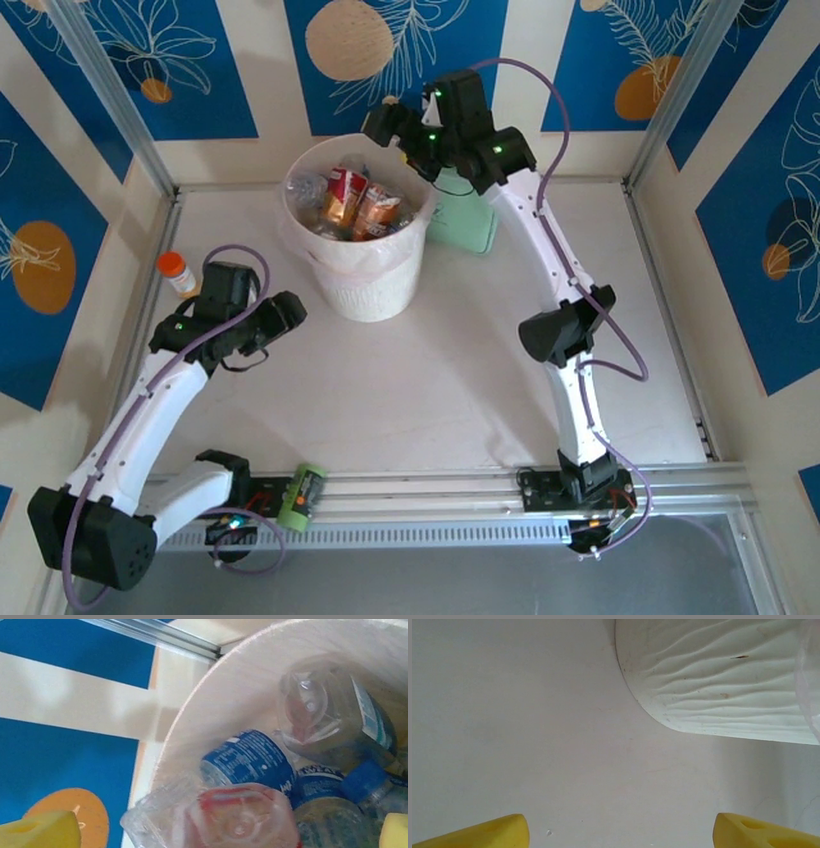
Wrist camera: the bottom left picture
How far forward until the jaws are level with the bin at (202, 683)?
153 millimetres
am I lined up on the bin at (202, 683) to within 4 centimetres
yep
